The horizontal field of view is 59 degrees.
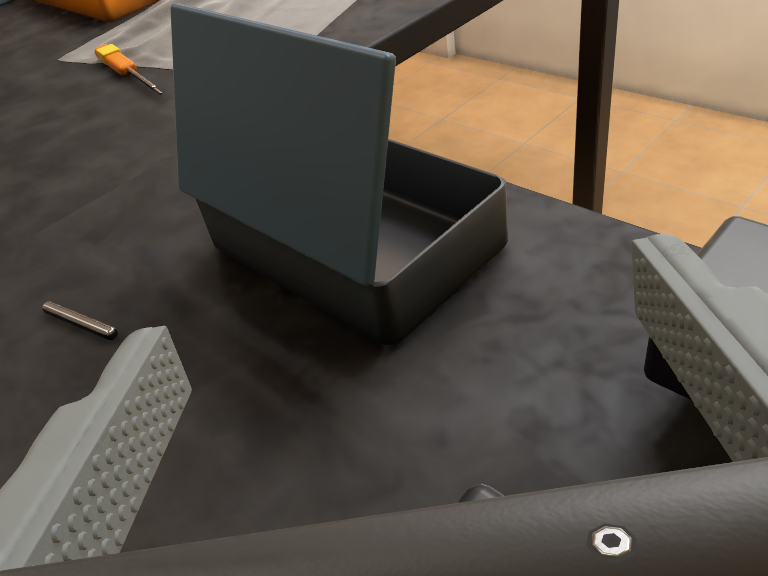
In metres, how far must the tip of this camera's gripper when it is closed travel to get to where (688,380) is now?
0.065

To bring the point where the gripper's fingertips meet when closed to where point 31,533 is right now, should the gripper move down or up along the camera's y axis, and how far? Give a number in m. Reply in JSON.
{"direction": "down", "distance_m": 0.031}

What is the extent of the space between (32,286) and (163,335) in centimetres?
38.4

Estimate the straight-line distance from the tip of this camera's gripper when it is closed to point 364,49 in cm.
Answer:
18.4

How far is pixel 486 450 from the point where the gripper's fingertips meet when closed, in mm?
189

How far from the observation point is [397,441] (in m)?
0.345

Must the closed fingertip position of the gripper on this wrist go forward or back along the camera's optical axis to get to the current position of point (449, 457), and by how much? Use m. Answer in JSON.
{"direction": "forward", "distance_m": 0.169}

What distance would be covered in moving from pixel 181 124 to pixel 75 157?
26.2 cm

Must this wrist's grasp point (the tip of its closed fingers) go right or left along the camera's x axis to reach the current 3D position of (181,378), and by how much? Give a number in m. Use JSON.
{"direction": "left", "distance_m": 0.054}

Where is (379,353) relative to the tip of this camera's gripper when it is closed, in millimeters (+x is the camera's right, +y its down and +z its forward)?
(-6, 30, 227)

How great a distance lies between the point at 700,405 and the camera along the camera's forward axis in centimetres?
12.7

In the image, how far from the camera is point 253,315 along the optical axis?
43.2 cm

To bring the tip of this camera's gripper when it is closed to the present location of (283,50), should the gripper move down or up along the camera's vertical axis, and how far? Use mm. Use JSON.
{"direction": "up", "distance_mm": 127}

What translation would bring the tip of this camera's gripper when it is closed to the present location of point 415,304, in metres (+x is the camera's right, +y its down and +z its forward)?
(0.014, 0.002, 0.222)

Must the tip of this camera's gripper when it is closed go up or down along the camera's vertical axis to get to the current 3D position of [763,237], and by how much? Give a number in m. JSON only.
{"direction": "up", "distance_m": 0.030}

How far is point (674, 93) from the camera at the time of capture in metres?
1.967

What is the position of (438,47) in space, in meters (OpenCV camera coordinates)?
(0.194, -0.858, 2.429)

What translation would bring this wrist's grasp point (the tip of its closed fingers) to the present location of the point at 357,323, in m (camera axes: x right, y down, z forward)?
(-0.019, 0.013, 0.233)

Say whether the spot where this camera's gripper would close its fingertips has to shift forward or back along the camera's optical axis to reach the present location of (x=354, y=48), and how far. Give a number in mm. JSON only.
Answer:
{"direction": "forward", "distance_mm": 147}

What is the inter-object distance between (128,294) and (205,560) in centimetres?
42.1
